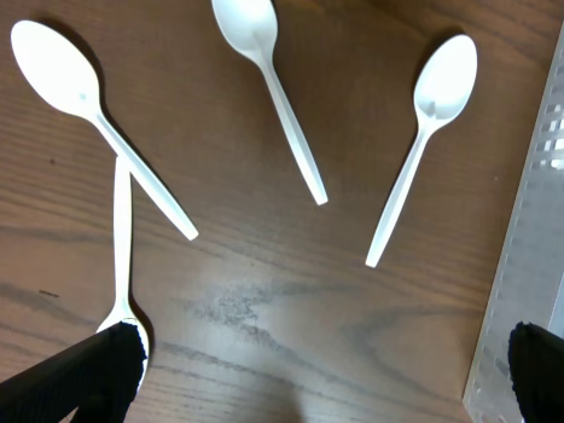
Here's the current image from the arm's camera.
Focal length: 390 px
The gripper tips — how far from the white plastic spoon seen at (x=54, y=65) (inches)?
Answer:
10.2 in
